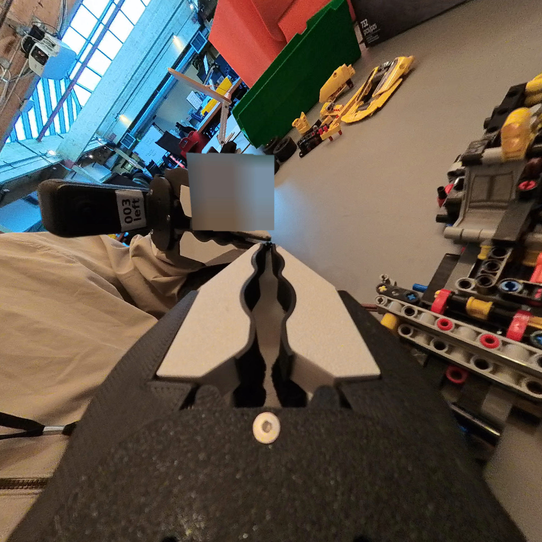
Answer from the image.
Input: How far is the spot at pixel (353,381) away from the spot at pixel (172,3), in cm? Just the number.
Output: 736.5
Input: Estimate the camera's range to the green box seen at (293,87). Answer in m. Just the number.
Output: 0.475
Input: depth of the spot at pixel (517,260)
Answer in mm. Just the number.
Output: 108
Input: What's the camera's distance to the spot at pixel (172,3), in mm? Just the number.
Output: 4601
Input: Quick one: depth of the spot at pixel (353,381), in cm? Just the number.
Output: 6.3
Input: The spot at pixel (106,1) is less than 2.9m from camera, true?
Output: Nope.
